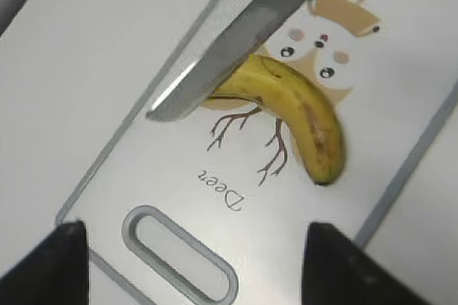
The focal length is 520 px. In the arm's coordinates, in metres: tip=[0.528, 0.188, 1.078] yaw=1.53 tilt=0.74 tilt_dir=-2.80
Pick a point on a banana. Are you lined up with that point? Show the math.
Banana: at (264, 81)
Where the gripper would land if lowered straight down: (313, 288)
Gap right in the image: about -0.023 m
Gap up in the image: about 0.150 m
Image right, in the arm's axes = (cos(yaw), sin(yaw)) = (cos(1.53), sin(1.53)) = (0.041, 0.999)
Image up, in the arm's axes = (-sin(yaw), cos(yaw)) = (-0.999, 0.041)
Move = gap right * image right + gap up * image up = -0.023 * (0.041, 0.999) + 0.150 * (-0.999, 0.041) = (-0.151, -0.017) m
Goal = tip + move = (0.528, 0.188) + (-0.151, -0.017) = (0.377, 0.171) m
Length of the move = sqrt((-0.151)^2 + (-0.017)^2) = 0.152 m
Lined up (within 0.02 m)? 0.152 >= 0.02, so no
